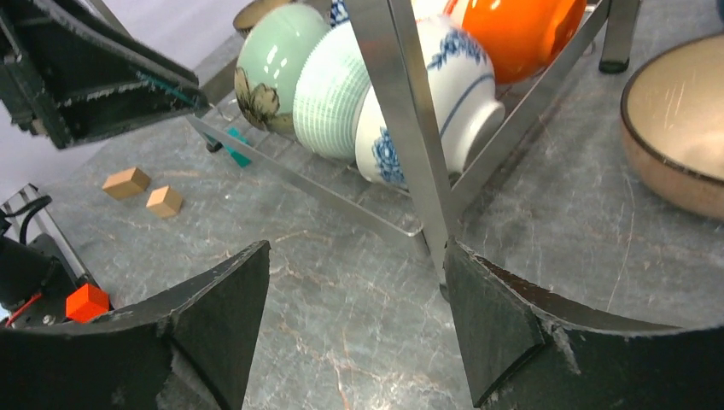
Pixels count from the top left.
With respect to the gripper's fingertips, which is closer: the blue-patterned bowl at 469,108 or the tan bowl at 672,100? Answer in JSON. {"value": "blue-patterned bowl"}
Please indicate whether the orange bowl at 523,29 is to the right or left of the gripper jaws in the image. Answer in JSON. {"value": "right"}
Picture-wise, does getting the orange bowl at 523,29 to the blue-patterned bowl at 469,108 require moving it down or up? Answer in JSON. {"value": "down"}
